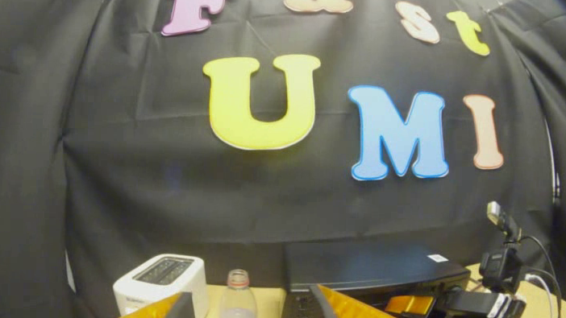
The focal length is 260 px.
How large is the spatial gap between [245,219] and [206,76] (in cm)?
50.7

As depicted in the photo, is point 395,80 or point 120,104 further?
point 395,80

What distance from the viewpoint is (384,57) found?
0.803 meters

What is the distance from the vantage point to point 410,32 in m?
0.828

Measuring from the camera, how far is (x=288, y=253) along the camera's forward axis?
525 mm

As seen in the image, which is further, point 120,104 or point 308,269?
point 120,104

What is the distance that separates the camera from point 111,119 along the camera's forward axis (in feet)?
2.259

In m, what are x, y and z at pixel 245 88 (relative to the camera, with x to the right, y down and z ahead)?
(-0.106, -0.242, 0.739)

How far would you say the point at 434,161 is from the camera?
30.21 inches

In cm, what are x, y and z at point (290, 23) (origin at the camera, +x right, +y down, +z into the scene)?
(4.6, -53.5, 78.5)

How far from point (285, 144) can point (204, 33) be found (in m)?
0.520

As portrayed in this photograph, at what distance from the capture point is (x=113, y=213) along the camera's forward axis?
2.194 feet

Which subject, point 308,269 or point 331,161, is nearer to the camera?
point 308,269

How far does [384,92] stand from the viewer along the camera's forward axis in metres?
0.782

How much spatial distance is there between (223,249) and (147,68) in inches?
28.04

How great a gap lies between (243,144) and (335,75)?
391mm

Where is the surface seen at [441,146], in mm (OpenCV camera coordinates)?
(556, -62, 776)

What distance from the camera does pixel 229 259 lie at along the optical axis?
2.276 ft

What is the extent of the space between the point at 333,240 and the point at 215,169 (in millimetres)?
420

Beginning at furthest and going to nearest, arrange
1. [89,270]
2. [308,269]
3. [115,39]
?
[115,39] → [89,270] → [308,269]

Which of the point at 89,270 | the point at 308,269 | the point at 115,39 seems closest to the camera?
the point at 308,269

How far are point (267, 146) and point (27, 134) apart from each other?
2.400ft

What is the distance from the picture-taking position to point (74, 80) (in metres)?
0.670
